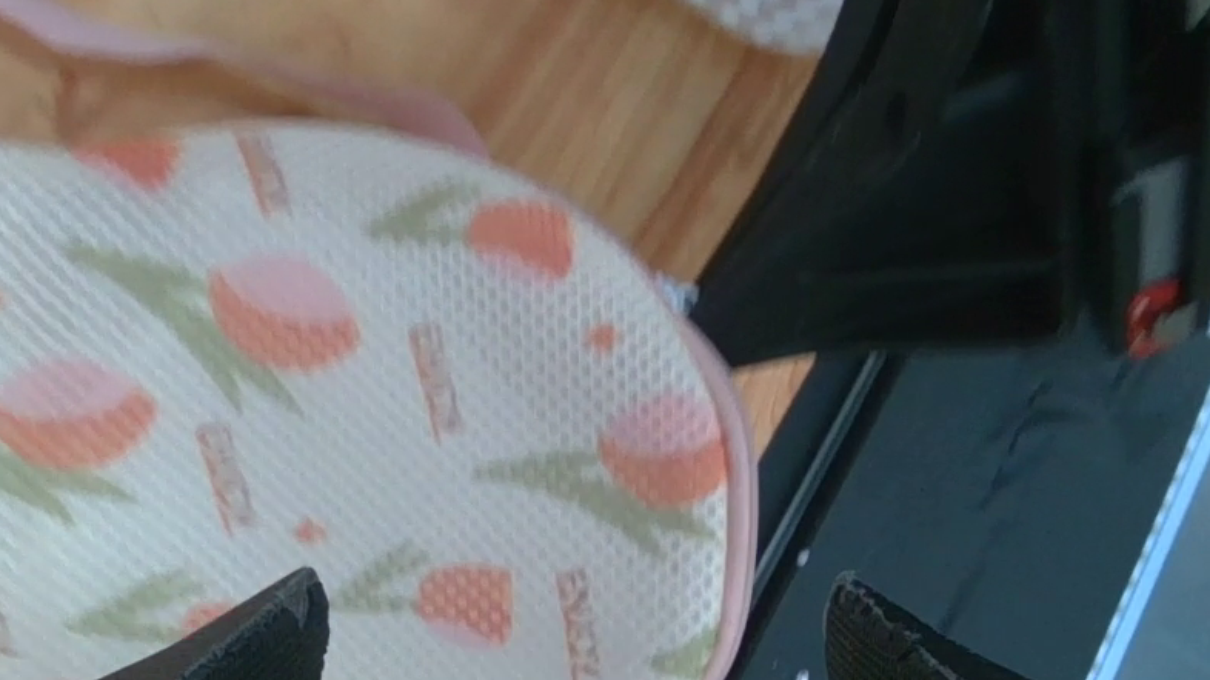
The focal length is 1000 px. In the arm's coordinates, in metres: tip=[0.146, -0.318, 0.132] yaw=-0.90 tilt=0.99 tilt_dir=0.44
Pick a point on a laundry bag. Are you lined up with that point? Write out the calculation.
Laundry bag: at (19, 388)
Spot straight below the gripper: (472, 590)
Gap right in the image ≈ -0.088 m
Gap up in the image ≈ 0.038 m
Image right, in the arm's axes = (cos(yaw), sin(yaw)) = (cos(-0.90), sin(-0.90)) = (0.622, -0.783)
Image up, in the arm's axes = (-sin(yaw), cos(yaw)) = (0.783, 0.622)
Move = gap right × image right + gap up × image up = -0.088 × (0.622, -0.783) + 0.038 × (0.783, 0.622) = (-0.025, 0.093) m
Target = tip + move = (0.146, -0.318) + (-0.025, 0.093) = (0.121, -0.225) m
Length of the move = √((-0.025)² + 0.093²) = 0.096 m
Lined up (within 0.02 m)? 0.096 ≥ 0.02, so no
